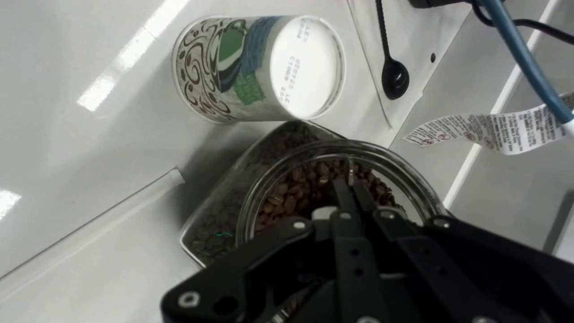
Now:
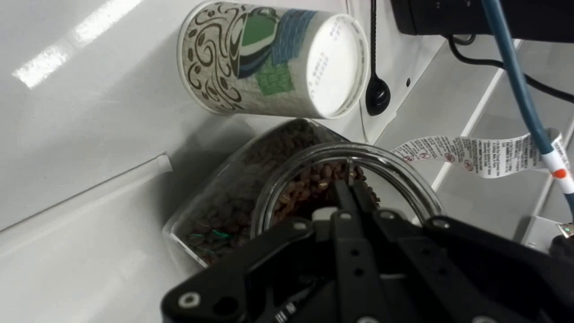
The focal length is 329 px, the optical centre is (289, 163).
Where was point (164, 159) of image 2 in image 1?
[175, 173]
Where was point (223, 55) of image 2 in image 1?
[206, 72]
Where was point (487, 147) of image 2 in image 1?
[503, 122]
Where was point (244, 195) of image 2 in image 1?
[238, 201]
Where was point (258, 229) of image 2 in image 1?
[246, 233]
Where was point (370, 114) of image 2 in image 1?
[390, 98]
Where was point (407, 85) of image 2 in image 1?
[432, 61]
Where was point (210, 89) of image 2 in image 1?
[204, 104]
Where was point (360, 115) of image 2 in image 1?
[378, 101]
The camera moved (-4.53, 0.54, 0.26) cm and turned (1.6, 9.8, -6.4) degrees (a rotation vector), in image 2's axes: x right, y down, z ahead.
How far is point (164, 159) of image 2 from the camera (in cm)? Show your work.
In image 1: (175, 173)
Lens distortion: small
Without the rotation = (175, 173) rotated by (-1.6, -9.8, 6.4) degrees = (106, 166)
Disparity in x = 106 - 164 = -58 px
Pixels from centre = 106 - 289 = -183 px
Depth = (focal length × move right - pixels from centre × move ahead) / disparity = (329 × (-4.53) - (-183) × 0.26) / (-58) = (-1490.37 - (-47.58)) / (-58) = -1442.79 / (-58) = 24.9 cm
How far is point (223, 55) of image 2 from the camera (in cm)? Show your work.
In image 1: (206, 72)
Lens distortion: small
Without the rotation = (206, 72) rotated by (-1.6, -9.8, 6.4) degrees = (155, 65)
Disparity in x = 155 - 223 = -68 px
Pixels from centre = 155 - 289 = -134 px
Depth = (focal length × move right - pixels from centre × move ahead) / disparity = (329 × (-4.53) - (-134) × 0.26) / (-68) = (-1490.37 - (-34.84)) / (-68) = -1455.53 / (-68) = 21.4 cm
